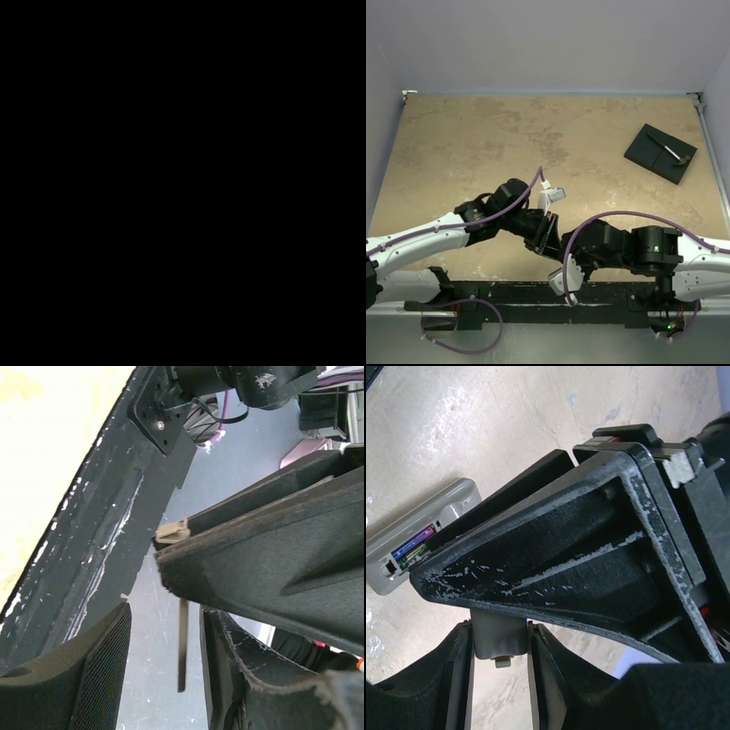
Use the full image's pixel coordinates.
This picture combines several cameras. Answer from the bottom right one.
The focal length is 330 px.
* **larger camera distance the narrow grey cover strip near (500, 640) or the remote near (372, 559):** The remote
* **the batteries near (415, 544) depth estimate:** 0.276 meters
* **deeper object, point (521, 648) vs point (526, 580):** Point (521, 648)
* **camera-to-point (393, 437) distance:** 0.256 meters
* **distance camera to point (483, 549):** 0.108 meters
